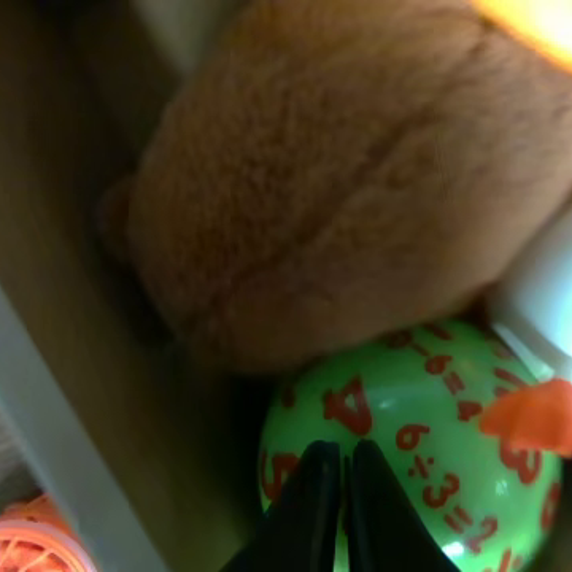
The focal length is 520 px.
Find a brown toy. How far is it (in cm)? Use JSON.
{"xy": [372, 150], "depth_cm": 9.1}
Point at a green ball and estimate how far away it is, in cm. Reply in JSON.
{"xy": [401, 394], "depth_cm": 9.3}
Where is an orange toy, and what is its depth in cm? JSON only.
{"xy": [26, 542], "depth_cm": 16.3}
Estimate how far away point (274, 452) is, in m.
0.102
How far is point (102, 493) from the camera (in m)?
0.077
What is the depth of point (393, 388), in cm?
9.3
